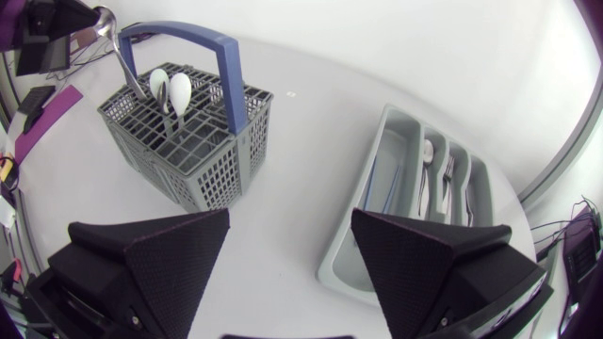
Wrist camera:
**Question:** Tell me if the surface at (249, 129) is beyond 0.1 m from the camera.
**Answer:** yep

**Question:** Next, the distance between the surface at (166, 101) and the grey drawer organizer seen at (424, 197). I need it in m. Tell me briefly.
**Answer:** approx 0.405 m

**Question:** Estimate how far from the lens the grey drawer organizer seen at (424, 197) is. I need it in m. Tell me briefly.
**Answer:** 0.316 m, roughly.

